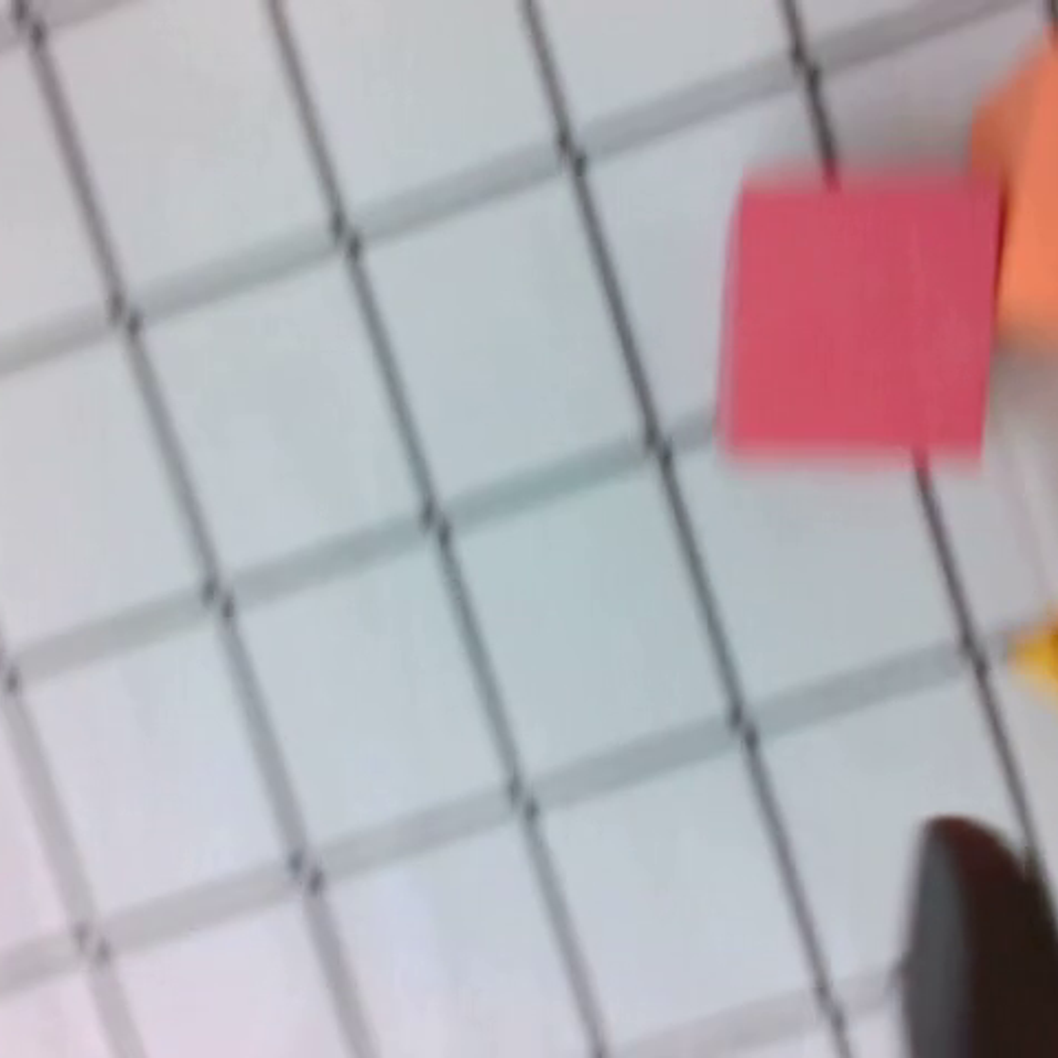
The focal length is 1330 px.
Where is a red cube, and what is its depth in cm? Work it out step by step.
Position in the image: (858, 316)
Opposite edges: (859, 179), (859, 452)
Apparent size = 452 - 179 = 273 px
Physical size ≈ 3.8 cm
Distance from the camera = focal length * physical size / apparent size = 1330 * 3.8 / 273 = 18.5 cm
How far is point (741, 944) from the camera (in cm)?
22.7
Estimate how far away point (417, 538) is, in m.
0.23
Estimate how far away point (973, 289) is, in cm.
18.5
